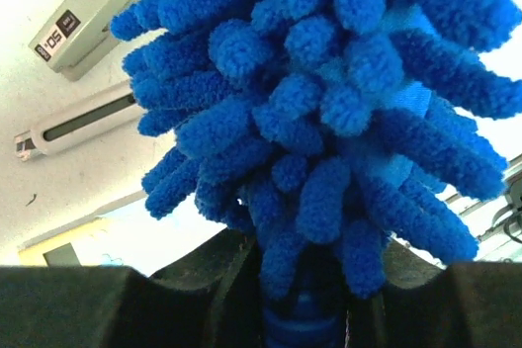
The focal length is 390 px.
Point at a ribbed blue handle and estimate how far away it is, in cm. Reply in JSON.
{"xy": [304, 324], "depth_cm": 9.4}
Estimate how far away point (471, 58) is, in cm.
7.0
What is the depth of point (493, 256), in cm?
36.0
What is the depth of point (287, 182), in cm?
8.4
